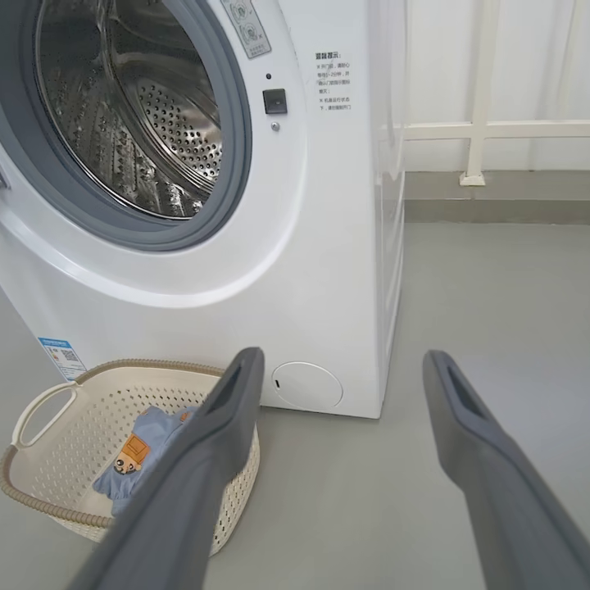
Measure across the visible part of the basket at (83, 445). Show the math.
Real size ≈ 21.7 cm
Edge pixels: (36, 509), (147, 360)
Size in the image = √((147 - 36)² + (509 - 360)²) = 186 px
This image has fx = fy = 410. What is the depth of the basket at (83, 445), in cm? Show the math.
Distance = focal length · real size / size in the image = 410 · 21.7 / 186 = 47.8 cm
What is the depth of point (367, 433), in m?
0.59
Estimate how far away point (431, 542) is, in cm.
46.3
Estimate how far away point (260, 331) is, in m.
0.53
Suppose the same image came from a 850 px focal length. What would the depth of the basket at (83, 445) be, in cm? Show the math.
Distance = focal length · real size / size in the image = 850 · 21.7 / 186 = 99.2 cm
